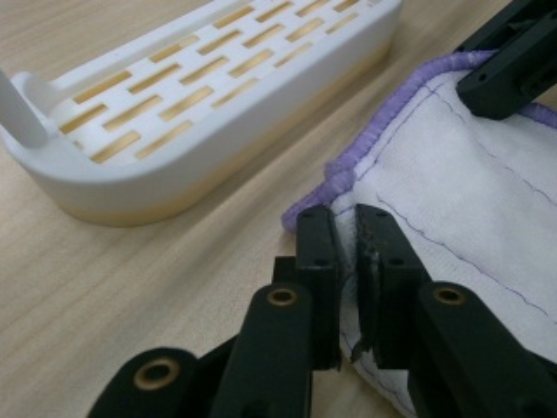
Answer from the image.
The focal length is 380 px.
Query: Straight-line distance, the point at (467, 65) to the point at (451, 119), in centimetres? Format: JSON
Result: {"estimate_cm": 2.2}
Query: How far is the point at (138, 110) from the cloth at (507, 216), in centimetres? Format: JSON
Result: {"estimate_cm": 12.2}
